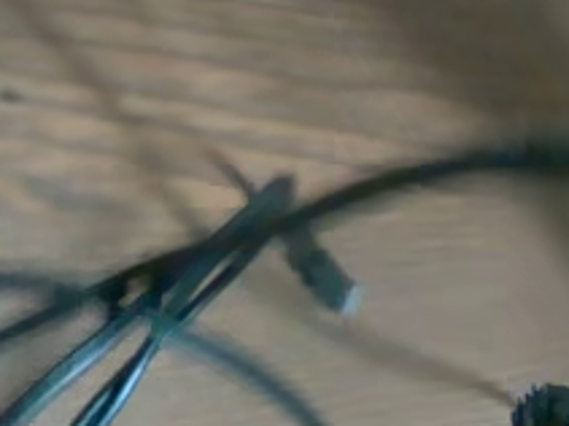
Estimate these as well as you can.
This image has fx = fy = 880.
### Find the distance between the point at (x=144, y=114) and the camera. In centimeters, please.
Approximately 33.0 cm.

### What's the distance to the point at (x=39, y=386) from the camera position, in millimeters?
Approximately 302 mm.

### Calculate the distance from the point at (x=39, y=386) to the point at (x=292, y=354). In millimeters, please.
Approximately 107 mm.

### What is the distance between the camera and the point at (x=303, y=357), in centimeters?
Approximately 36.6 cm.

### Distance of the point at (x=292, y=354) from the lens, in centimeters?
Approximately 36.4 cm.

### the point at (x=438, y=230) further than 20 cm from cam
Yep.

